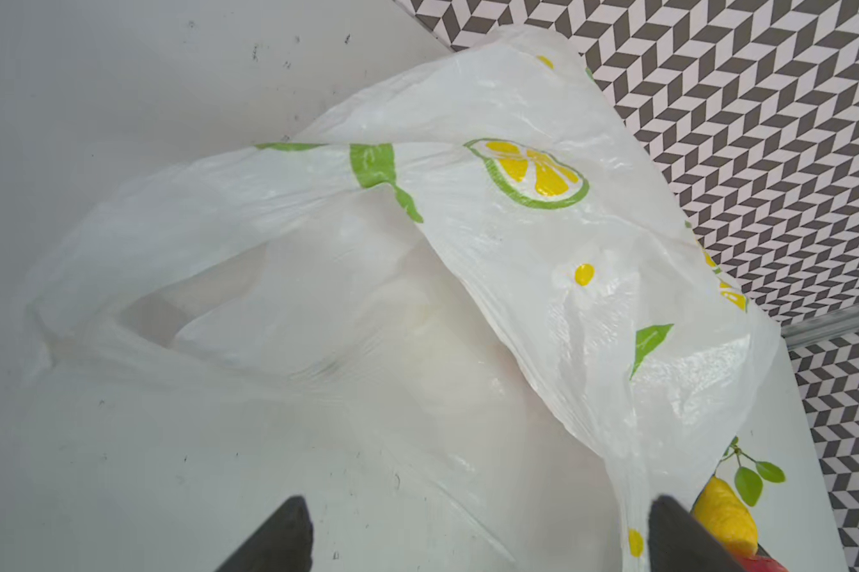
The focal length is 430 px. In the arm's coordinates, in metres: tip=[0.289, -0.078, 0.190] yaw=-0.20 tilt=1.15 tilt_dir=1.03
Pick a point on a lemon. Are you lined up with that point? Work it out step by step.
Lemon: at (726, 517)
Spot straight below the gripper: (243, 545)
Offset right in the picture ≈ 0.374 m
Offset up in the picture ≈ 0.023 m
Picture right, in the arm's axes = (cos(yaw), sin(yaw)) = (cos(-0.20), sin(-0.20)) = (0.980, -0.199)
Picture up, in the arm's axes = (-sin(yaw), cos(yaw)) = (0.199, 0.980)
Move = offset right × picture right + offset up × picture up = 0.374 × (0.980, -0.199) + 0.023 × (0.199, 0.980) = (0.371, -0.052) m
New position = tip + move = (0.289, -0.078) + (0.371, -0.052) = (0.660, -0.130) m
Length of the move = √(0.371² + (-0.052)²) = 0.375 m
Lined up (within 0.02 m)? 0.375 ≥ 0.02, so no
